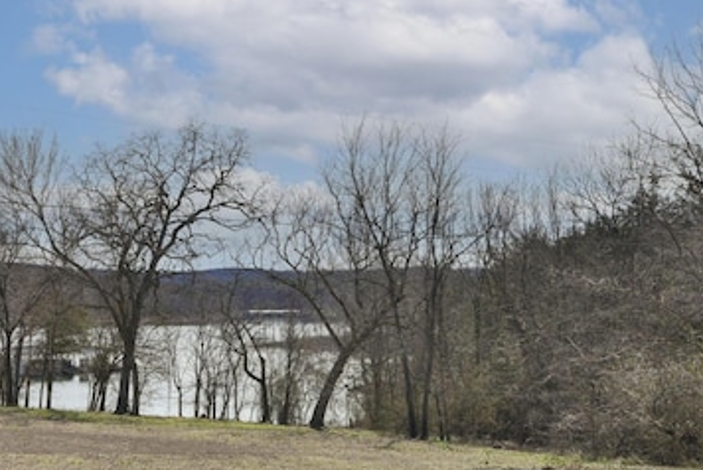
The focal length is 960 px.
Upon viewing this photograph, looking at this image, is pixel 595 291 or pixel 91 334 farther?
pixel 91 334

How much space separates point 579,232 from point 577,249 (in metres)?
2.99

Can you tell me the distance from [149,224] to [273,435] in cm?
856

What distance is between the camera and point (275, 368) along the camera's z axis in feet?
175

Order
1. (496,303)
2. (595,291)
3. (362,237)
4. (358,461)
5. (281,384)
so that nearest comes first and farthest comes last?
(358,461)
(595,291)
(362,237)
(496,303)
(281,384)

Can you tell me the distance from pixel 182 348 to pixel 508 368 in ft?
93.5

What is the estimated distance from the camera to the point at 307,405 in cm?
5511

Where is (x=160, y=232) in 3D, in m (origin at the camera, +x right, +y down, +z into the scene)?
(-6.45, -0.09, 32.31)

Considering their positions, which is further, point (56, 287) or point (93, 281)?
point (56, 287)

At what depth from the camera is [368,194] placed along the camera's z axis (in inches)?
1358

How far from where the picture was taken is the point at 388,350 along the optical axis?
41031 mm

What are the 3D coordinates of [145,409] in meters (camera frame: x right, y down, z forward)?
(-13.65, 11.55, 62.32)

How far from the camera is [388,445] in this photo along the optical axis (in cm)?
2852

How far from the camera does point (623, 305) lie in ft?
92.5

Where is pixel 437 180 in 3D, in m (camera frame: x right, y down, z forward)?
(3.03, -1.90, 34.58)

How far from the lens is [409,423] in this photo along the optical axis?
3378cm

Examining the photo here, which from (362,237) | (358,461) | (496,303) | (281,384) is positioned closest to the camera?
(358,461)

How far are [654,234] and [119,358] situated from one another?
24.9 m

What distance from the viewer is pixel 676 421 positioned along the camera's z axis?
82.7ft

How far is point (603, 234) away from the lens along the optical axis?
43.2m

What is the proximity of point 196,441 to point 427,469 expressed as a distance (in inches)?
276

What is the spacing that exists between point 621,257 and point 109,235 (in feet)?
65.7

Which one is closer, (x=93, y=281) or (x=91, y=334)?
(x=93, y=281)
